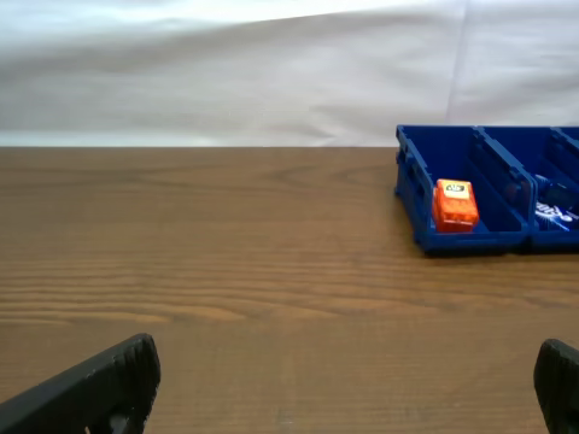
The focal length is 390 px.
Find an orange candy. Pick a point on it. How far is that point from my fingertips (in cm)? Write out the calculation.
Where the fingertips would meet: pixel (339, 362), depth ≈ 9.6 cm
Orange candy: pixel (456, 211), depth ≈ 38.0 cm
Ahead = object depth − fingertip depth = 38.0 − 9.6 = 28.4 cm
Right of the fingertips ≈ 11.4 cm
Down from the fingertips ≈ -4.2 cm
Total distance = √(ahead² + right² + down²) = √(28.4² + 11.4² + (-4.2)²) = 30.9 cm
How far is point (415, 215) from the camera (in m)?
0.403
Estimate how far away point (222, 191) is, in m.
0.488
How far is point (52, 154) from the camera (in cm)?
55.8
